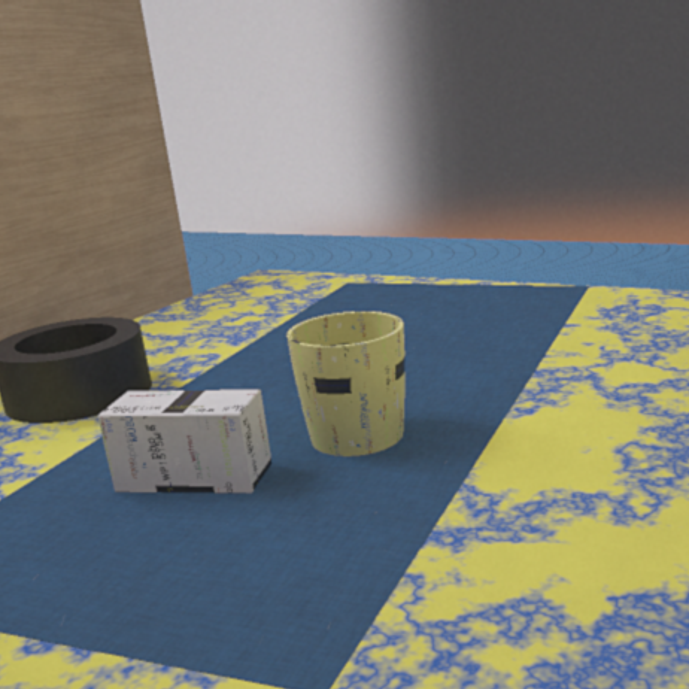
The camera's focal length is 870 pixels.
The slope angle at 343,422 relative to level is 84°.
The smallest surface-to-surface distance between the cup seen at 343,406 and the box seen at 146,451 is 0.03 meters.
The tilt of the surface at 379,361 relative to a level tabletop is 87°.
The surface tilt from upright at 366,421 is 6°.
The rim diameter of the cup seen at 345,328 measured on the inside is 0.07 meters.
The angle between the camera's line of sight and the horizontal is 18°.
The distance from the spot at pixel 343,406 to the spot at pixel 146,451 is 0.12 meters.
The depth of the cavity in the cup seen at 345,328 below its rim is 0.07 meters.
